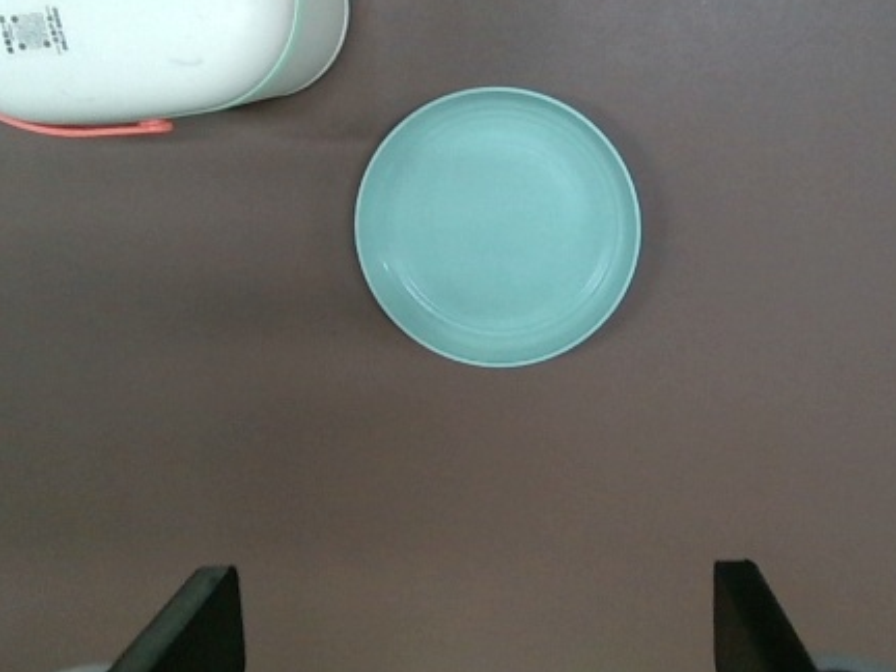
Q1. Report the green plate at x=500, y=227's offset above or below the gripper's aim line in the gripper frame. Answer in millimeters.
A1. 37 millimeters up.

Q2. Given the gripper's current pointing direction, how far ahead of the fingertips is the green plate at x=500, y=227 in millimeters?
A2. Around 420 millimeters.

